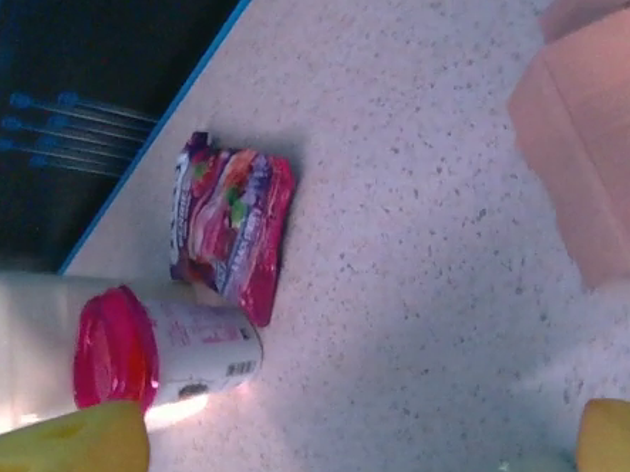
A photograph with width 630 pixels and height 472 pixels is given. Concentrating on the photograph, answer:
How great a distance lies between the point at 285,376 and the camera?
40.6cm

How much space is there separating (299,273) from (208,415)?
17.4cm

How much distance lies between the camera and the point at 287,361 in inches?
15.93

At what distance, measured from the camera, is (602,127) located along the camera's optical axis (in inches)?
8.32

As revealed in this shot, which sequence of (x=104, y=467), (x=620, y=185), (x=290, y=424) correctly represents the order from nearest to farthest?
(x=104, y=467)
(x=620, y=185)
(x=290, y=424)

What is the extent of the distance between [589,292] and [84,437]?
8.68 inches

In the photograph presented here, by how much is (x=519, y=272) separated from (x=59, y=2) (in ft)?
1.486

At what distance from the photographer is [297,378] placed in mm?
395

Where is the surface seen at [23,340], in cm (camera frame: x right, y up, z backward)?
(-20.7, -7.4, -41.1)

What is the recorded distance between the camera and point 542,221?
0.847 ft

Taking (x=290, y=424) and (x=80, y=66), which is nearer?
(x=290, y=424)

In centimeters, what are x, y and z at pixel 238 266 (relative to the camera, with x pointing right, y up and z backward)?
(-5.4, -2.2, -40.5)

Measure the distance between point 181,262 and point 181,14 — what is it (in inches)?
9.45

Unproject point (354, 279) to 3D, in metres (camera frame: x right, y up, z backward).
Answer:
(0.026, -0.028, -0.356)

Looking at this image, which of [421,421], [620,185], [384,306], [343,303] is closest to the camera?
[620,185]

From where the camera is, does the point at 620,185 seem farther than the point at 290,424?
No

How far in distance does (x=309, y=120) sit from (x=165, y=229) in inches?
9.47

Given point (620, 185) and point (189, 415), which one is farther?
point (189, 415)

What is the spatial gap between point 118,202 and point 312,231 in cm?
37.7

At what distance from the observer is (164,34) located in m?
0.547

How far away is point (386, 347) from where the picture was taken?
13.06 inches

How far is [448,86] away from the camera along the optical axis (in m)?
0.306

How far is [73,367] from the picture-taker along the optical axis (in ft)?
1.385
